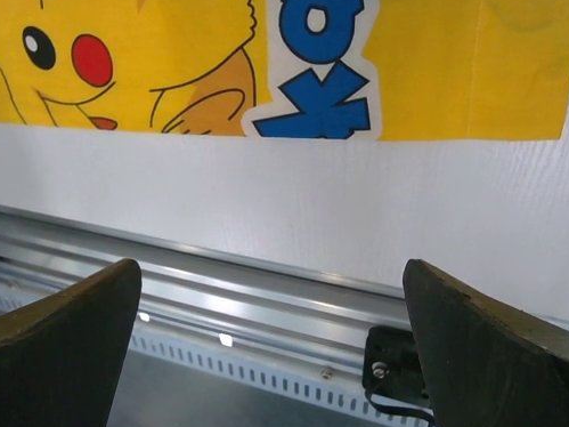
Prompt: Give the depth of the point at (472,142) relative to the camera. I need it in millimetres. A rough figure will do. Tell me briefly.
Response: The camera sees the point at (472,142) at a depth of 244 millimetres.

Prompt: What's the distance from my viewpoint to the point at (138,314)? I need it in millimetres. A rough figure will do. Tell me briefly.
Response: The distance from the camera to the point at (138,314) is 434 millimetres.

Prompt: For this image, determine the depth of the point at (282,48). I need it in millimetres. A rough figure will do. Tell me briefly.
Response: In camera coordinates, the point at (282,48) has a depth of 250 millimetres.

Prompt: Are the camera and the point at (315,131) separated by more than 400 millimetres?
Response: No

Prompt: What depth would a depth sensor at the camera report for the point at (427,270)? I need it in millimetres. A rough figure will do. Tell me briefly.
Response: Measured from the camera, the point at (427,270) is 131 millimetres away.

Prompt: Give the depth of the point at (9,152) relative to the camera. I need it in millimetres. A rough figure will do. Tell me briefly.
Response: The distance between the lens and the point at (9,152) is 377 millimetres.

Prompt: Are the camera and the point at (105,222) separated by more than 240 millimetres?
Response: Yes

